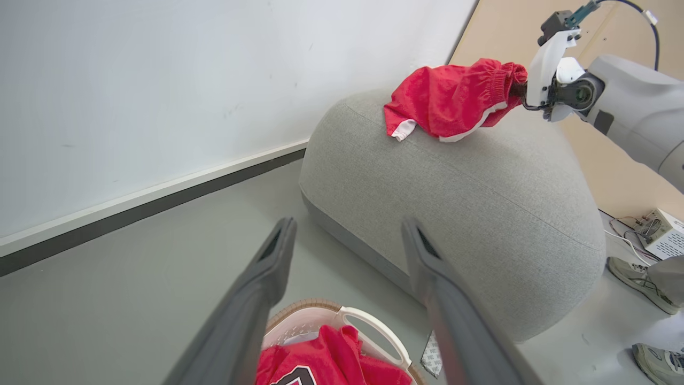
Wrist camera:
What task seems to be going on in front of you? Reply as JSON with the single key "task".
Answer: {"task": "moving red clothes between a grey padded seat and a laundry basket"}
depth from camera for the seat located at column 454, row 214
Answer: Somewhere near 418 millimeters.
How much farther into the scene does the spot at pixel column 625, row 235 lie than the spot at pixel column 448, row 237?
Answer: The spot at pixel column 625, row 235 sits 801 millimeters further back.
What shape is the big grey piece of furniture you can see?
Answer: It is a bulky, rounded shape with curved sides.
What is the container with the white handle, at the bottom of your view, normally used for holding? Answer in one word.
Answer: Laundry
Of the spot at pixel column 113, row 184 and the spot at pixel column 620, row 200, which is a longer way from the camera?
Answer: The spot at pixel column 620, row 200 sits farther back.
How much distance lies between the spot at pixel column 424, row 90 and the seat located at column 454, row 214, point to point?
Answer: Roughly 218 millimeters.
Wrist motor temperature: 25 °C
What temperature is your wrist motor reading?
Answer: Your wrist motor is reading 25 °C.
